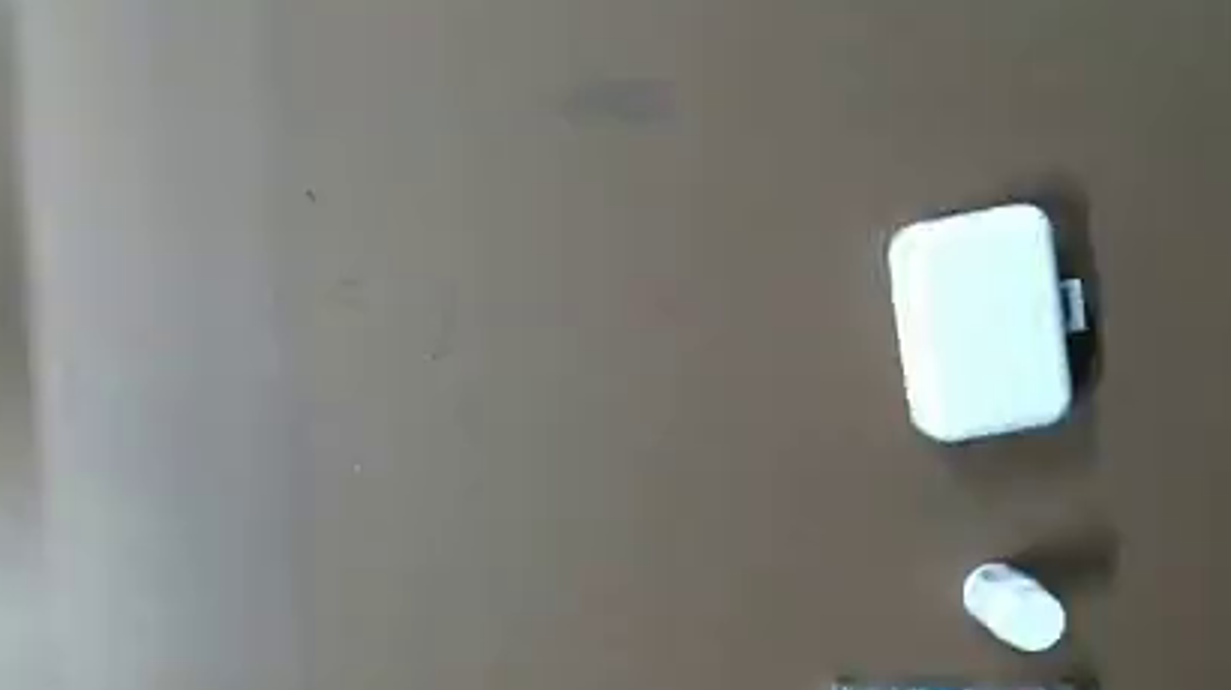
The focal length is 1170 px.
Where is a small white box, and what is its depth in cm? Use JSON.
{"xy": [974, 277], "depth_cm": 56.0}
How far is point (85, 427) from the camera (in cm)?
61.0
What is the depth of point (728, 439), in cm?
60.6
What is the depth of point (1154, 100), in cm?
57.7
